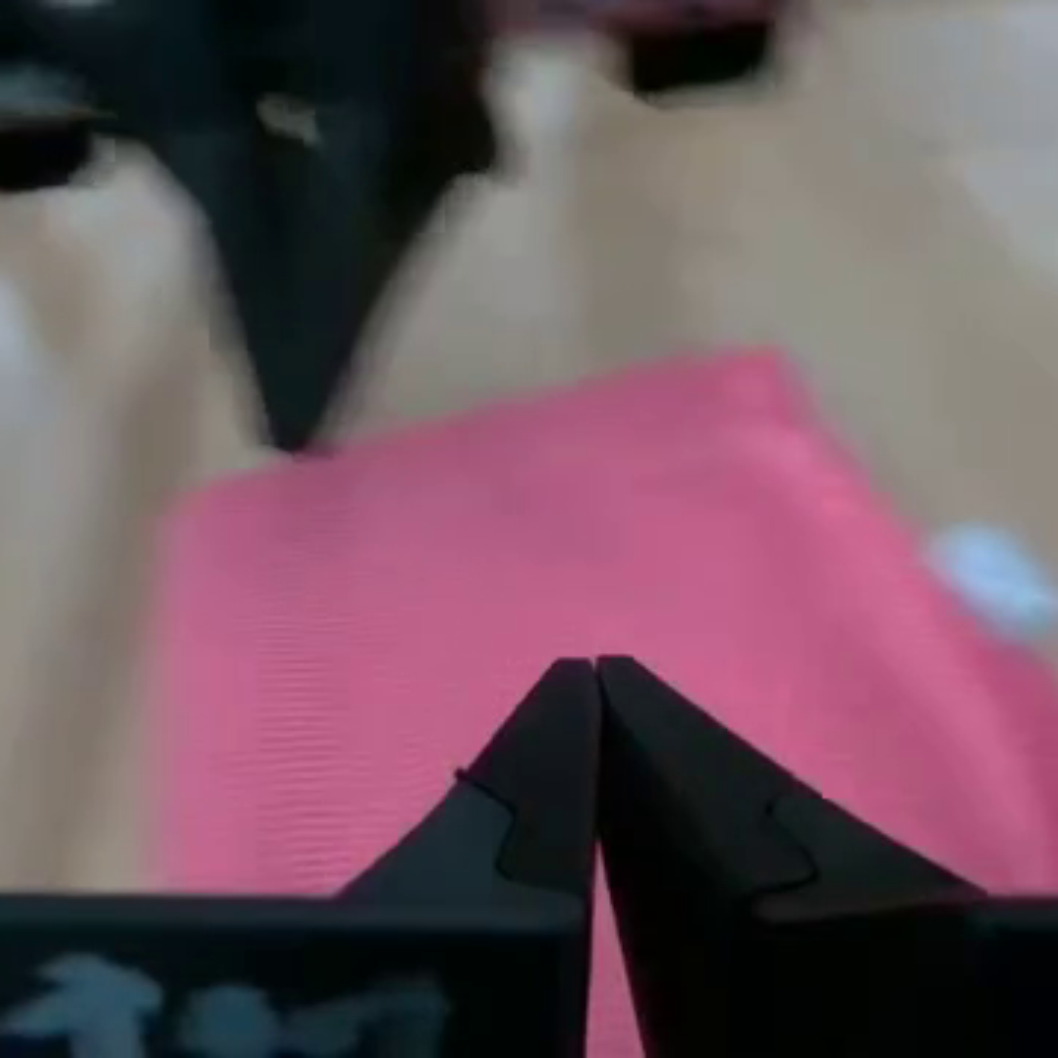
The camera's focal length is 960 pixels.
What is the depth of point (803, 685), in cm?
17.7
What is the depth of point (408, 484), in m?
0.229
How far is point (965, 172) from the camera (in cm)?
31.1
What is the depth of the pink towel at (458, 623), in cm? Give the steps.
Actual span ~ 16.6 cm
Opposite edges: (157, 623), (974, 623)
Apparent span = 974 - 157 = 817 px
Distance from the camera = focal length * actual span / apparent span = 960 * 16.6 / 817 = 19.5 cm
